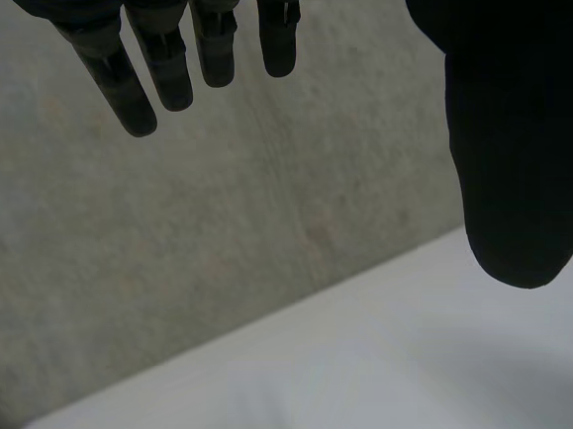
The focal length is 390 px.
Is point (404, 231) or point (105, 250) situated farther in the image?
point (404, 231)

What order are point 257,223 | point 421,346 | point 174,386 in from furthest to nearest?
1. point 257,223
2. point 174,386
3. point 421,346

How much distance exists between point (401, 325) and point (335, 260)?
0.724 feet

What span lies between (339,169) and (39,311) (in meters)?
0.556

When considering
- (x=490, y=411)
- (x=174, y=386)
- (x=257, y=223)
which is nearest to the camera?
(x=490, y=411)

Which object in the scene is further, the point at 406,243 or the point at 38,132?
the point at 406,243

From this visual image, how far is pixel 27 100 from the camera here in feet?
1.905

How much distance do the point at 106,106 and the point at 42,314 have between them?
1.132 feet

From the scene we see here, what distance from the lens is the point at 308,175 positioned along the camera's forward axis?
0.710 m

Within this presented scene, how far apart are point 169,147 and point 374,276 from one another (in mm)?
431

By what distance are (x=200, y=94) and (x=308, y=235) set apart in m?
0.309

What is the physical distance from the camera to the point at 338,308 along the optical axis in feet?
2.123

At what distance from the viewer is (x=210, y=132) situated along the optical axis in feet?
2.153

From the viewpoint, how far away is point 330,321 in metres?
0.617

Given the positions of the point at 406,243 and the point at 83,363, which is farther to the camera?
the point at 406,243

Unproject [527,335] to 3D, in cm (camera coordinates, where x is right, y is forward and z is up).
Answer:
(27.7, 43.5, -13.9)

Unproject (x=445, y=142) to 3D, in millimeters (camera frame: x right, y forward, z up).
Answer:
(323, 784, 146)

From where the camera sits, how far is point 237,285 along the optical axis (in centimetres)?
69.3

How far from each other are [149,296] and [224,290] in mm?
124

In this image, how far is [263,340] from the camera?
0.624 m

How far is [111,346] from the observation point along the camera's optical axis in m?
0.645

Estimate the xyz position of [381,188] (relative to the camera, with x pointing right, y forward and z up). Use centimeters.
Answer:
(18.5, 75.3, 5.1)

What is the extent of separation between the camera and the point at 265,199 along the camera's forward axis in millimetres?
693
